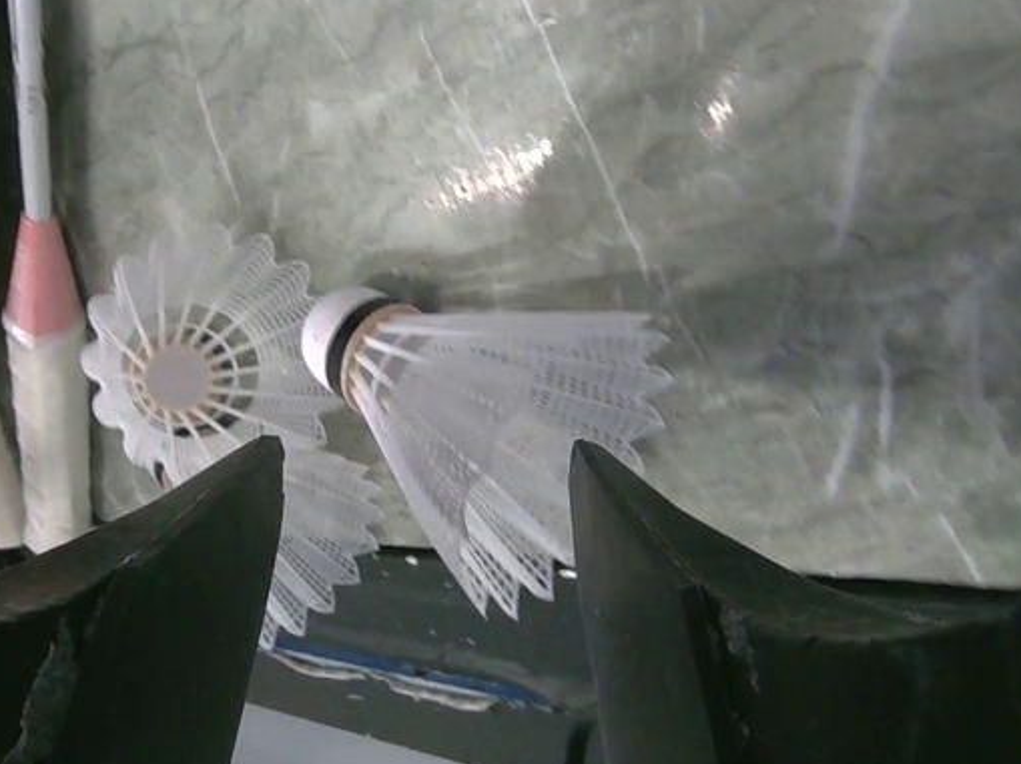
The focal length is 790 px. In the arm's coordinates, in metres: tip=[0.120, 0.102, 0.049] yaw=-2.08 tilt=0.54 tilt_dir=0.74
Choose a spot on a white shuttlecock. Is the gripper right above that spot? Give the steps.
White shuttlecock: pixel (462, 382)
Where the gripper would land: (489, 376)
Offset right in the picture ≈ -0.005 m
Offset up in the picture ≈ -0.002 m
Picture right, in the arm's axes = (cos(yaw), sin(yaw)) = (cos(-2.08), sin(-2.08)) = (-0.487, -0.873)
Picture up, in the arm's axes = (-sin(yaw), cos(yaw)) = (0.873, -0.487)
Move = offset right * picture right + offset up * picture up = -0.005 * (-0.487, -0.873) + (-0.002) * (0.873, -0.487) = (0.001, 0.005) m
Goal = tip + move = (0.120, 0.102) + (0.001, 0.005) = (0.121, 0.107) m
Distance to move = sqrt(0.001^2 + 0.005^2) = 0.005 m
Lined up (within 0.02 m)? 0.005 < 0.02, so yes
